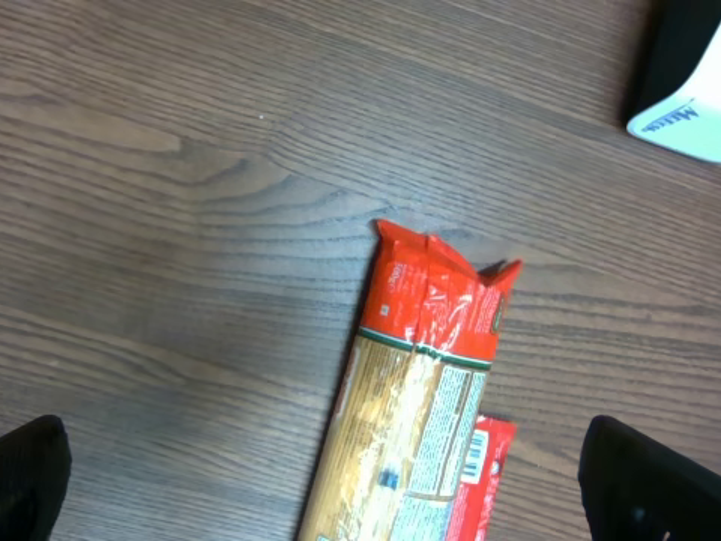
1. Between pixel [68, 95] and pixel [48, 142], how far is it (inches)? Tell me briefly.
My estimate is 1.1 inches.
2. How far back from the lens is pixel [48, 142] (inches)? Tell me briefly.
Its depth is about 10.3 inches.
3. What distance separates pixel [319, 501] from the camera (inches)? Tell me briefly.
Around 11.1 inches.
